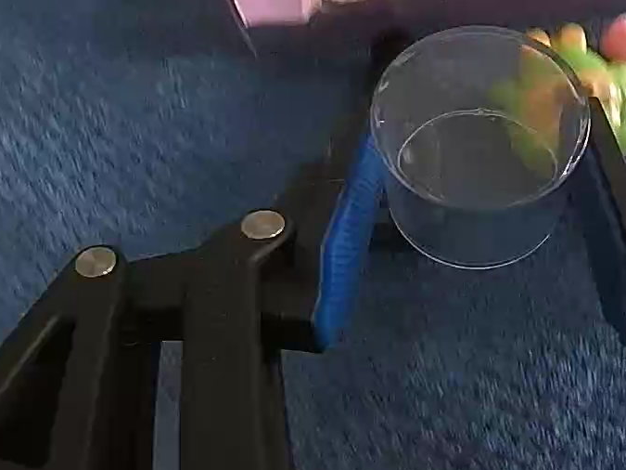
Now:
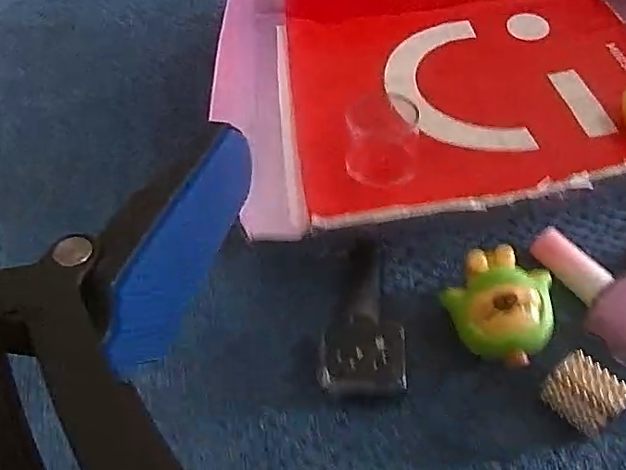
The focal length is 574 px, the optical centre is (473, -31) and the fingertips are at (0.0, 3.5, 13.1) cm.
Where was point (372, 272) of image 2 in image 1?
[402, 66]
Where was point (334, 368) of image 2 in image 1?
[352, 179]
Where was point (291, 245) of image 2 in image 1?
[300, 31]
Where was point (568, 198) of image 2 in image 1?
out of view
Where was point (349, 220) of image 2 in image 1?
out of view
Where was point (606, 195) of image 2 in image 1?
out of view
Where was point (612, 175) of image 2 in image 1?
out of view
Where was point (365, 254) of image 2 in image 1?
[393, 48]
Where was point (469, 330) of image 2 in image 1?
[527, 138]
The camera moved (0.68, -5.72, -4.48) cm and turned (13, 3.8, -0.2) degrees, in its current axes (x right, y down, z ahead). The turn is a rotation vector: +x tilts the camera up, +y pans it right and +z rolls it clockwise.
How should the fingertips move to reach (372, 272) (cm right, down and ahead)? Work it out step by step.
In image 1: (402, 66)
Lens distortion: too large to triangulate
Estimated depth ≈ 22.0 cm
Right of the camera ≈ -4.3 cm
Down from the camera ≈ 13.1 cm
From the fingertips = (right, down, depth) − fingertips = (-4.3, 13.1, 22.0) − (0.0, 3.5, 13.1) = (-4.3, 9.6, 8.9) cm
Would closing now pinch that exact spot? no
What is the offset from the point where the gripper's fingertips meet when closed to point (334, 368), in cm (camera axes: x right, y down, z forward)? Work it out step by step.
In image 1: (352, 179)
Lens distortion: too large to triangulate
Estimated depth ≈ 17.1 cm
Right of the camera ≈ -5.2 cm
Down from the camera ≈ 14.8 cm
From the fingertips = (right, down, depth) − fingertips = (-5.2, 14.8, 17.1) − (0.0, 3.5, 13.1) = (-5.2, 11.3, 4.0) cm
Would closing now pinch that exact spot? no
